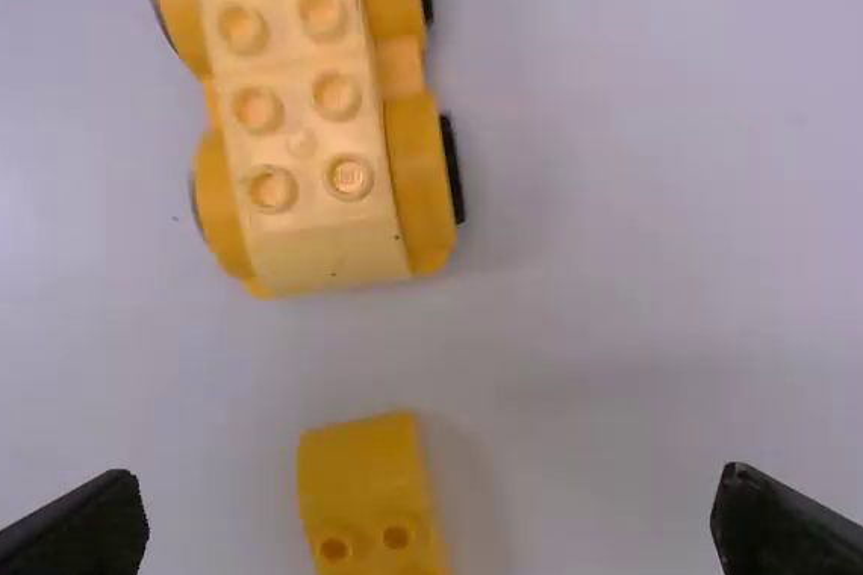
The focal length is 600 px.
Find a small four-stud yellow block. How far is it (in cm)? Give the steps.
Location: (379, 521)
Endpoints: (311, 547), (433, 518)
Apparent span = √((433 − 311)² + (547 − 518)²) = 125 px
Actual span ≈ 3.2 cm
Depth = focal length × actual span ÷ apparent span = 600 × 3.2 ÷ 125 = 15.4 cm
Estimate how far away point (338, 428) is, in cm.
16.7
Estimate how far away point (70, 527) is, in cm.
7.6
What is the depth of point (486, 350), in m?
0.167
